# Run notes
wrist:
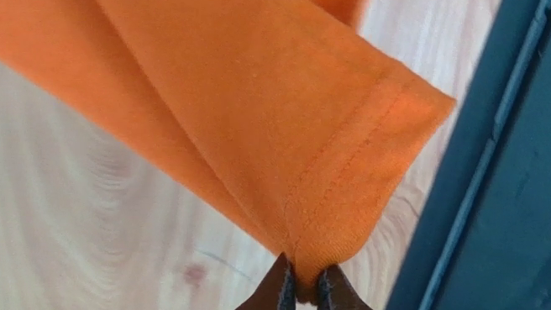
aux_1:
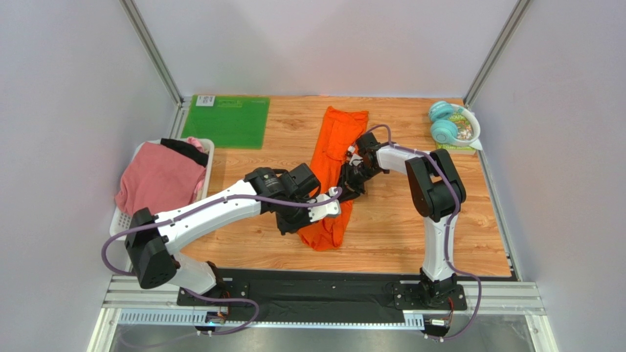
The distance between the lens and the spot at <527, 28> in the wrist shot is 24.9 centimeters.
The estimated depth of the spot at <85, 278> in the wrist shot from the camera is 32.2 centimeters.
